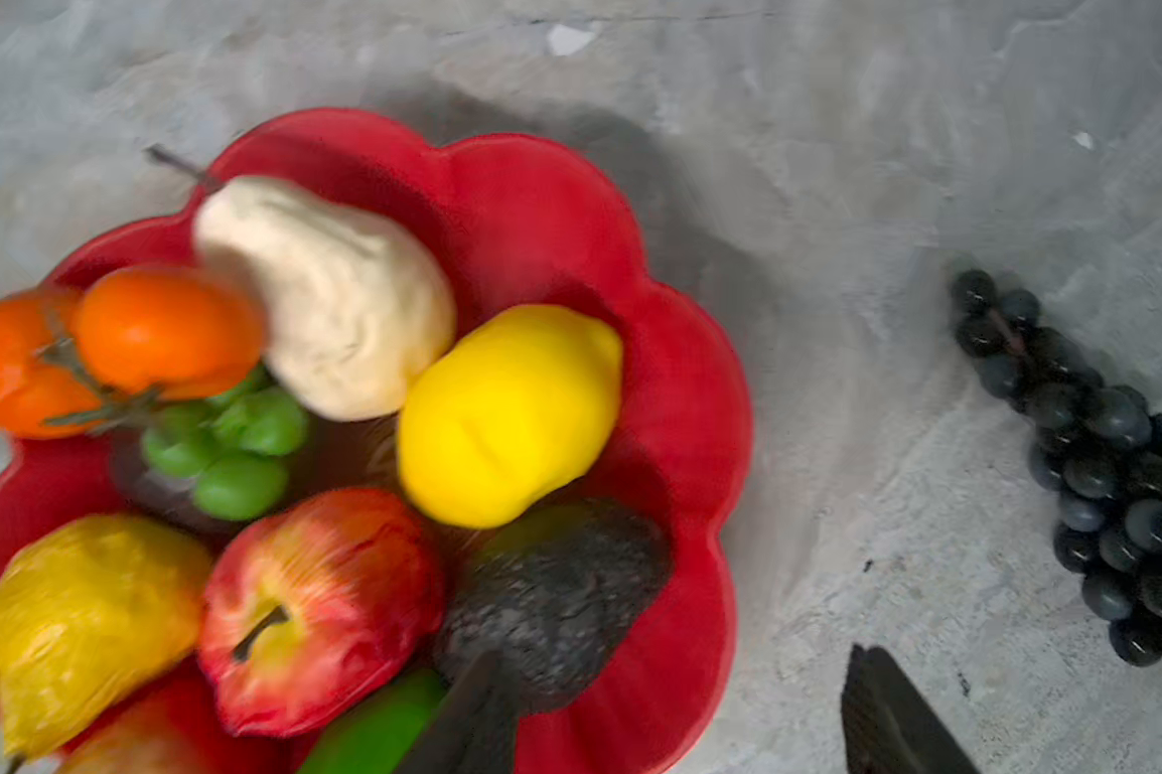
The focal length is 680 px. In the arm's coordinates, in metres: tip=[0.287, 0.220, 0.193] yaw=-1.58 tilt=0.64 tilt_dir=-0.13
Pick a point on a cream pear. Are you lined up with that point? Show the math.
Cream pear: at (329, 299)
Spot straight below the gripper: (632, 529)
Gap right in the picture ~ -0.097 m
Gap up in the picture ~ 0.070 m
Picture right, in the arm's axes = (cos(yaw), sin(yaw)) = (cos(-1.58), sin(-1.58)) = (-0.009, -1.000)
Picture up, in the arm's axes = (-sin(yaw), cos(yaw)) = (1.000, -0.009)
Move = gap right * picture right + gap up * picture up = -0.097 * (-0.009, -1.000) + 0.070 * (1.000, -0.009) = (0.071, 0.096) m
New position = tip + move = (0.287, 0.220) + (0.071, 0.096) = (0.358, 0.316) m
Length of the move = sqrt(0.071**2 + 0.096**2) = 0.119 m
Lined up (within 0.02 m)? 0.119 >= 0.02, so no
